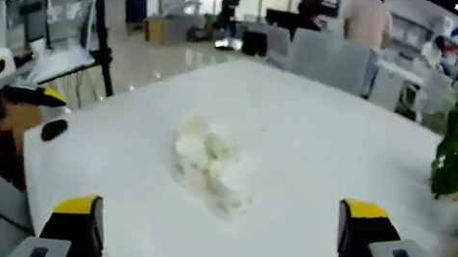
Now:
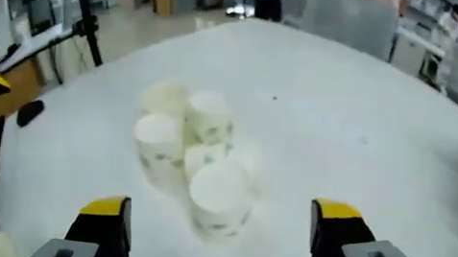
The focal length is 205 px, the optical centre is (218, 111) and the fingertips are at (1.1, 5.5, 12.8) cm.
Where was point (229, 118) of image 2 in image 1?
[234, 143]
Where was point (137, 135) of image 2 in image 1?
[178, 150]
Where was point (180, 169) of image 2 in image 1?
[204, 175]
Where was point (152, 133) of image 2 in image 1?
[189, 150]
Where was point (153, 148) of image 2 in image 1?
[191, 159]
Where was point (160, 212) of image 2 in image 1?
[191, 205]
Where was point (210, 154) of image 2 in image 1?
[225, 165]
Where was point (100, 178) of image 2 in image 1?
[138, 183]
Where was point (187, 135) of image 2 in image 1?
[209, 153]
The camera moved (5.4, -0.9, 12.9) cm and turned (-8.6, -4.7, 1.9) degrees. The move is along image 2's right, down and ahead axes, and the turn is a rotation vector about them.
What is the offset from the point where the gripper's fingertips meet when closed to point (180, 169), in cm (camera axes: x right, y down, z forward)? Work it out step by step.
Match in image 1: (204, 175)
Lens distortion: small
With the camera's turn undone = (204, 175) rotated by (8.6, 4.7, -1.9) degrees = (223, 143)
Disparity in x = 223 - 180 = 43 px
Pixels from centre = 223 - 218 = 5 px
Depth = (focal length * move right - pixels from centre * move ahead) / disparity = (205 * 5.4 - 5 * 12.9) / 43 = (1107 - 64.5) / 43 = 1042.5 / 43 = 24.2 cm
Right of the camera ≈ -4.8 cm
Down from the camera ≈ 7.0 cm
Offset = (right, down, depth) - fingertips = (-4.8, 7.0, 24.2) - (1.1, 5.5, 12.8) = (-5.9, 1.5, 11.4) cm
Would the fingertips close on that exact spot? no
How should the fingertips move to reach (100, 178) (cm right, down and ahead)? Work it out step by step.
Match in image 1: (138, 183)
Lens distortion: too large to triangulate
Estimated depth ≈ 25.1 cm
Right of the camera ≈ -17.3 cm
Down from the camera ≈ 9.8 cm
Offset = (right, down, depth) - fingertips = (-17.3, 9.8, 25.1) - (1.1, 5.5, 12.8) = (-18.4, 4.3, 12.3) cm
Would the fingertips close on that exact spot? no
